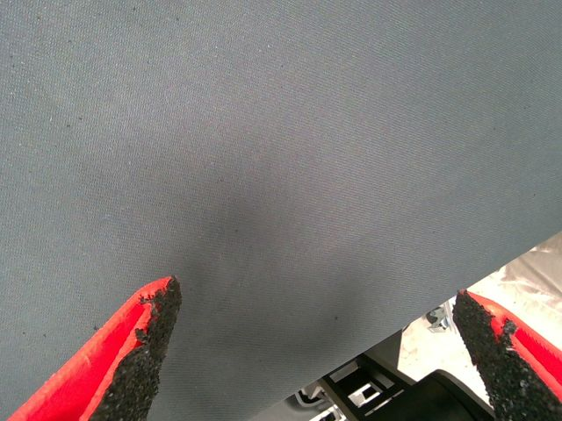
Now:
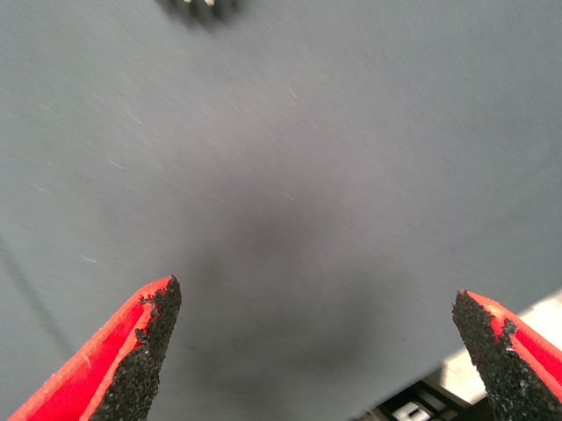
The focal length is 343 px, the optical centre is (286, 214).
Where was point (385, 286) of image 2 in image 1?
[316, 262]
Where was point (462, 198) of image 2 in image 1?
[400, 172]
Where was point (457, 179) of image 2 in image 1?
[395, 151]
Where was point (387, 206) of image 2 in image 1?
[320, 177]
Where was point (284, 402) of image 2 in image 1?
[203, 385]
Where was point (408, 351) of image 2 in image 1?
[340, 330]
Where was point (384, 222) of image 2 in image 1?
[316, 194]
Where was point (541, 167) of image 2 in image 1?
[481, 143]
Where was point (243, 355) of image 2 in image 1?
hidden
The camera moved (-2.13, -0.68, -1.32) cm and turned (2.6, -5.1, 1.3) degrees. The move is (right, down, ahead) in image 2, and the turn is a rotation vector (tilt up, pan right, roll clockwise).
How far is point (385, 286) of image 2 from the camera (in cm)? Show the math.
Match in image 1: (316, 262)
Lens distortion: small
Without the rotation = (316, 262) rotated by (-2.6, 5.1, -1.3) degrees = (349, 278)
Parallax in x = 349 − 385 = -36 px
Pixels from centre = 349 − 286 = 63 px
Depth = (focal length × move right − pixels from centre × move ahead) / parallax = (343 × (-2.13) − 63 × (-1.32)) / (-36) = (-730.59 − (-83.16)) / (-36) = -647.43 / (-36) = 18.0 cm
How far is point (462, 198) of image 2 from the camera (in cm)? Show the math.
Match in image 1: (400, 172)
Lens distortion: small
Without the rotation = (400, 172) rotated by (-2.6, 5.1, -1.3) degrees = (434, 184)
Parallax in x = 434 − 462 = -28 px
Pixels from centre = 434 − 286 = 148 px
Depth = (focal length × move right − pixels from centre × move ahead) / parallax = (343 × (-2.13) − 148 × (-1.32)) / (-28) = (-730.59 − (-195.36)) / (-28) = -535.23 / (-28) = 19.1 cm
